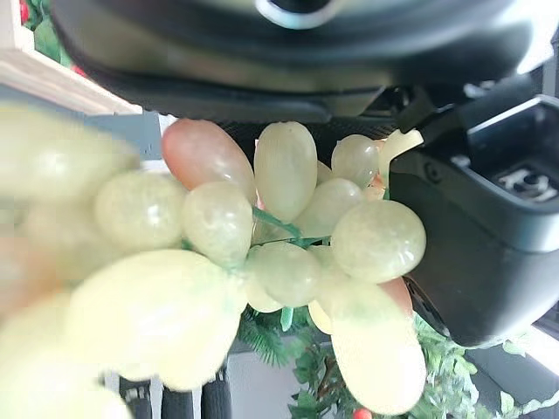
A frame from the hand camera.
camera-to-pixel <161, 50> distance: 4 centimetres
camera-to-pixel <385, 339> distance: 7 centimetres
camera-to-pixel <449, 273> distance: 7 centimetres
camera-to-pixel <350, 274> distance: 8 centimetres
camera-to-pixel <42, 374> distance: 5 centimetres
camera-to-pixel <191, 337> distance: 7 centimetres
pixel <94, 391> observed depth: 6 centimetres
